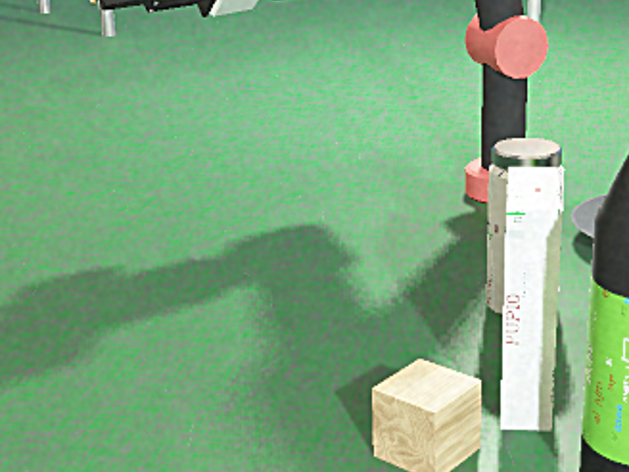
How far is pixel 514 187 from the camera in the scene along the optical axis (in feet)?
2.37

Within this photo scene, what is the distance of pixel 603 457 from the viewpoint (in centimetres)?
63.4

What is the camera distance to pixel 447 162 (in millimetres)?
1344

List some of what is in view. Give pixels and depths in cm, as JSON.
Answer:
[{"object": "box", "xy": [530, 298], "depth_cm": 70.1}]

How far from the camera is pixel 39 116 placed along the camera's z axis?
1.64 m

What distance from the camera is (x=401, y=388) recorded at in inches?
27.54

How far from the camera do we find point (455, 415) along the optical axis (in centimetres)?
68.7

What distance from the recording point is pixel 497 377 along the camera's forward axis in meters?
0.81

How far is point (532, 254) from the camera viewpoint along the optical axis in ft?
2.26
